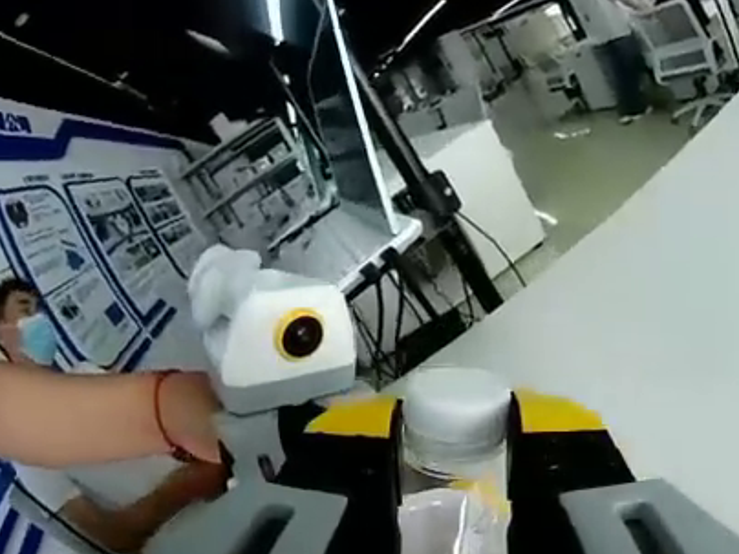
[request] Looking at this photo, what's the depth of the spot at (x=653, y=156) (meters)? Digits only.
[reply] 1.90
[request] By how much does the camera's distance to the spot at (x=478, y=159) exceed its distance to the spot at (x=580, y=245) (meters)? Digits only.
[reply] 1.26
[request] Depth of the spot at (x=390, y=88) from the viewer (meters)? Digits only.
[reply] 4.39
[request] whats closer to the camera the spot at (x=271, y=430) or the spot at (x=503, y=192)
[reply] spot at (x=271, y=430)
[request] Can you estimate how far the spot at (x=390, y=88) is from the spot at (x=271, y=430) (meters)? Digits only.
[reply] 4.86
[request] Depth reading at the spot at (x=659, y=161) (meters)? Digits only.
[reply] 1.80
